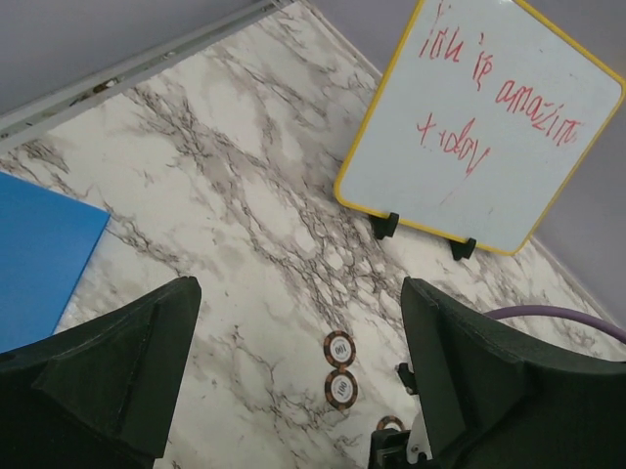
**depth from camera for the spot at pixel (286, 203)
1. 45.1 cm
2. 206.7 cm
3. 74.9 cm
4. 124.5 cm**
1

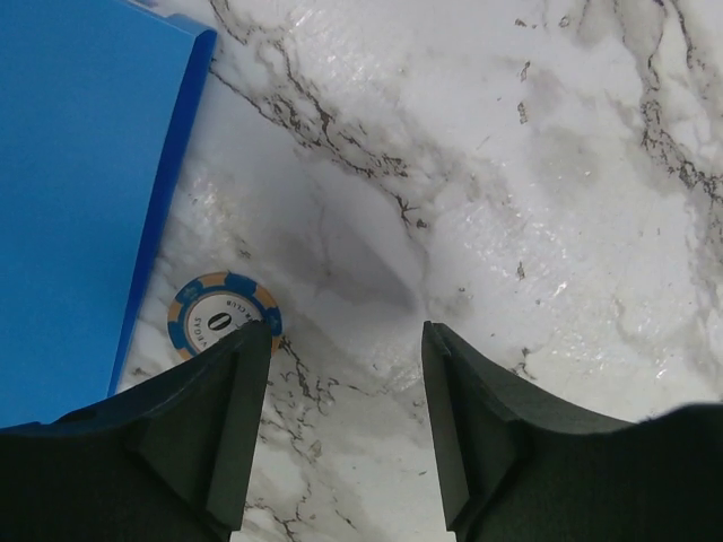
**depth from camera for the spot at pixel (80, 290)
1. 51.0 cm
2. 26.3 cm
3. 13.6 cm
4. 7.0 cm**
3

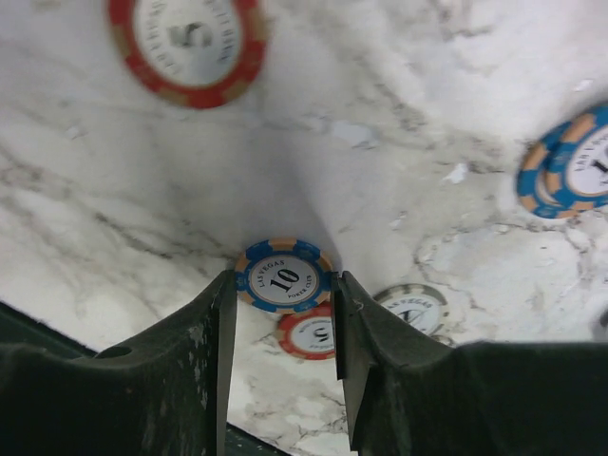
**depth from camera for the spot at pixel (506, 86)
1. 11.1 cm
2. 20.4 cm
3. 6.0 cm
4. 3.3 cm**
1

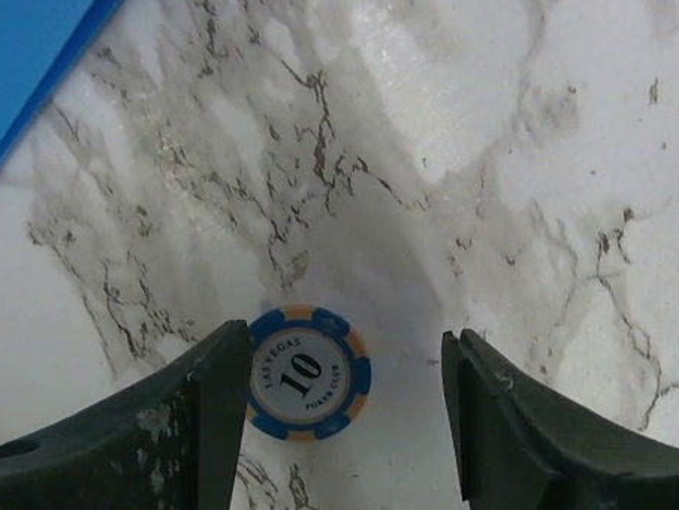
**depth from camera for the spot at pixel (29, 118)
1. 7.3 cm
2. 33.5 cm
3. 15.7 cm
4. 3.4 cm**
3

